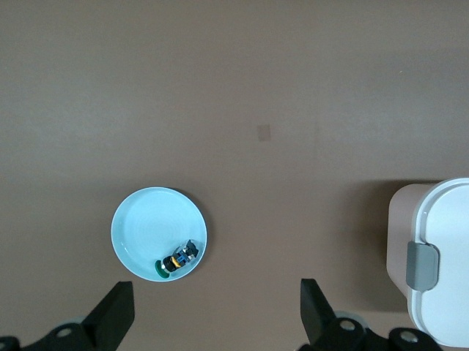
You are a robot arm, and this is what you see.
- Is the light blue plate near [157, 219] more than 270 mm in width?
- Nope
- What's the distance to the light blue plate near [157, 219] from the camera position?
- Roughly 549 mm
